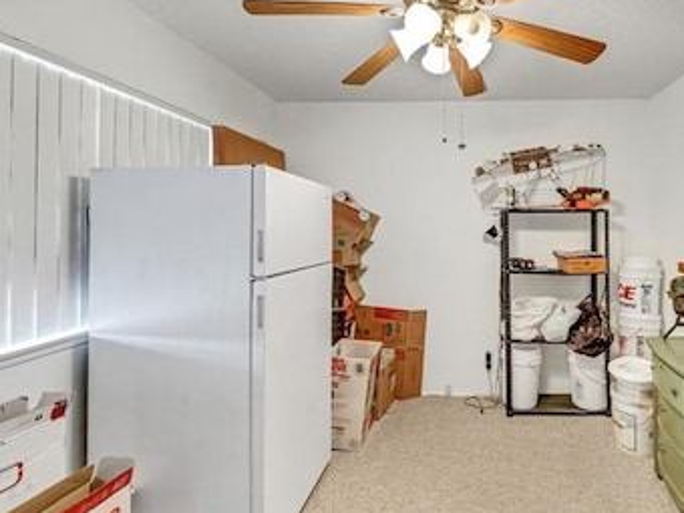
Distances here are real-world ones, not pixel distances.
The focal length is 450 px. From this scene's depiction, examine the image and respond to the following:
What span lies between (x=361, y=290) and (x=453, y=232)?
85 centimetres

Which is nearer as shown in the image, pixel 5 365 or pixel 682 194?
pixel 5 365

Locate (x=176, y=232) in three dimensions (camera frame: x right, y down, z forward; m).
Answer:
(-0.59, -0.11, 1.96)

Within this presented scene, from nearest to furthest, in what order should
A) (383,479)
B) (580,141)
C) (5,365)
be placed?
(5,365), (383,479), (580,141)

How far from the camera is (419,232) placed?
3.59 meters

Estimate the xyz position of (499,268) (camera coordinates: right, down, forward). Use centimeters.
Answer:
(127, 9, 338)

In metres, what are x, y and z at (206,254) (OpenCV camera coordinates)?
(-0.48, -0.02, 1.92)

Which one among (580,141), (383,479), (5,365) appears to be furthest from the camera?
(580,141)

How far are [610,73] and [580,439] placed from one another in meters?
2.38

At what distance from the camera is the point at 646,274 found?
108 inches

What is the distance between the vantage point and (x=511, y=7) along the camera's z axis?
1.86 metres

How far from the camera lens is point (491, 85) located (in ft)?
9.66

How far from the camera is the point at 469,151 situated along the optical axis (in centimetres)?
340

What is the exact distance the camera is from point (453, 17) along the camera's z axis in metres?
1.40

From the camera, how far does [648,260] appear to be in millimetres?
2761

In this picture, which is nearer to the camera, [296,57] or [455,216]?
[296,57]

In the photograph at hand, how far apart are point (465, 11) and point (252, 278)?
1249mm

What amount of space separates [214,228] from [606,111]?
2.98 metres

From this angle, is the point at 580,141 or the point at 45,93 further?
the point at 580,141

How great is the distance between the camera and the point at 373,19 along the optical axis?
7.05 ft

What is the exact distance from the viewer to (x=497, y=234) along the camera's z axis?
3.35m

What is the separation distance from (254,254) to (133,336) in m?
0.58

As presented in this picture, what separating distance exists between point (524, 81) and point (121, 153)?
94.1 inches
